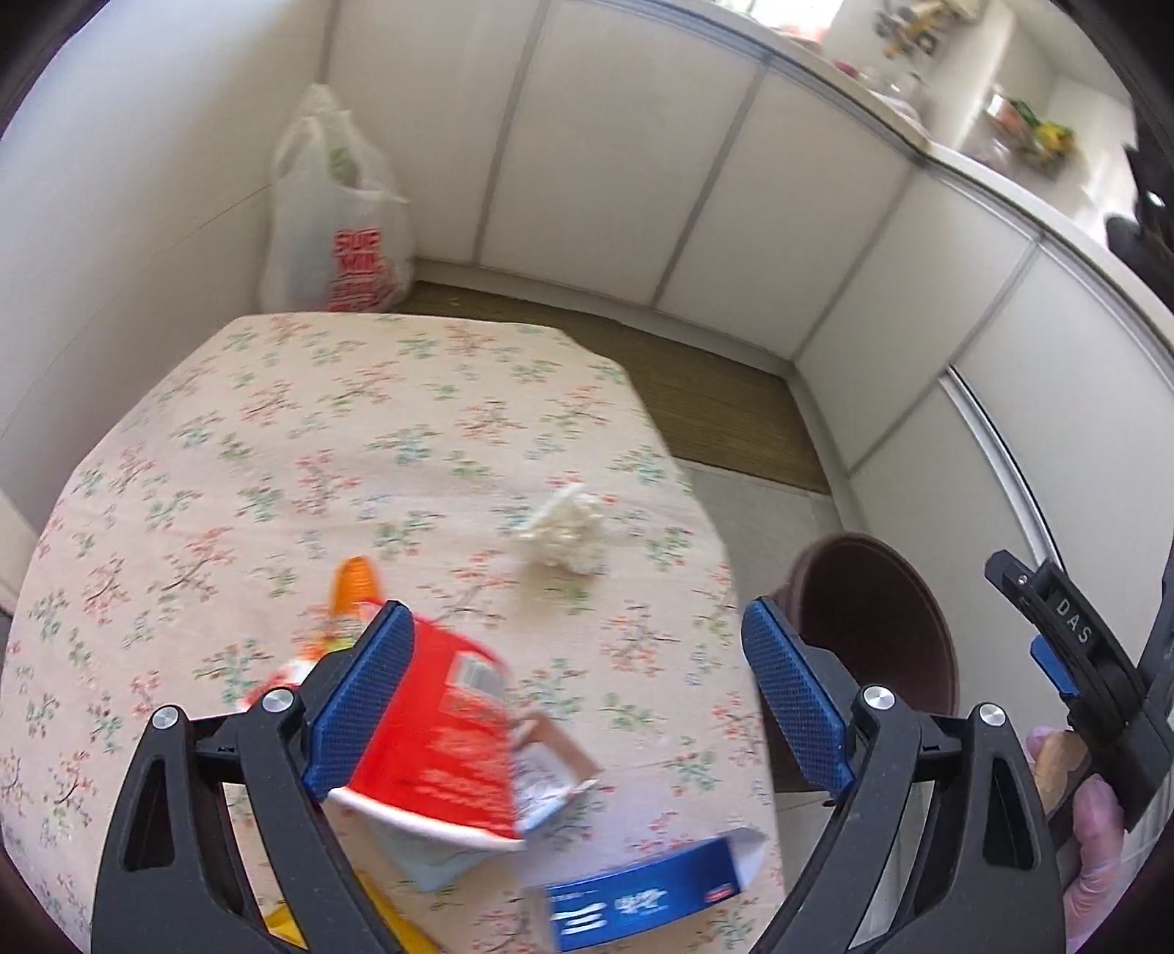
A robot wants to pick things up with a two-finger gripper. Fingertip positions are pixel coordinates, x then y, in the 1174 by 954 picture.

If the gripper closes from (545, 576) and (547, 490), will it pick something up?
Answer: Yes

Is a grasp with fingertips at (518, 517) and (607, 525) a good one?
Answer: Yes

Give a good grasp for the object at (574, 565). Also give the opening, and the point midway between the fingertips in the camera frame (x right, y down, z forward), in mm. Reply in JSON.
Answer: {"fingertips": [[549, 488], [574, 580]], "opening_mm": 73, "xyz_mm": [-12, 31, 304]}

